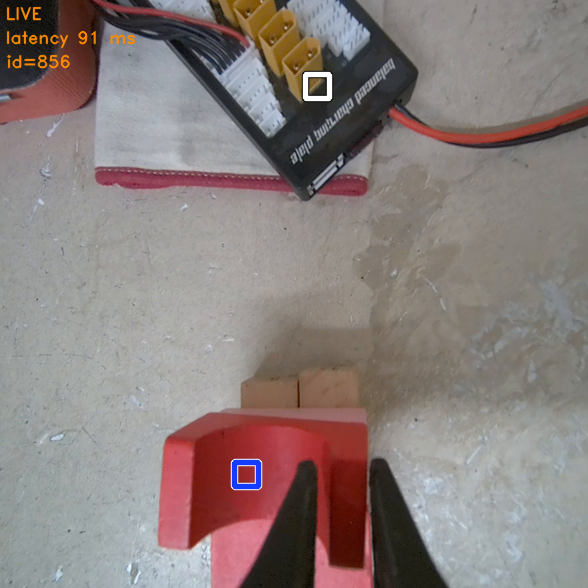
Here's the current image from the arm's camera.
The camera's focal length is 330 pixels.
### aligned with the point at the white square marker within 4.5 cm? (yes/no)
No.

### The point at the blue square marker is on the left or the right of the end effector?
left

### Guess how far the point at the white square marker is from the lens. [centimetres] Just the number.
13.7

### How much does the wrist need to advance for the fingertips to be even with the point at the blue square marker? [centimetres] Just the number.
0.9

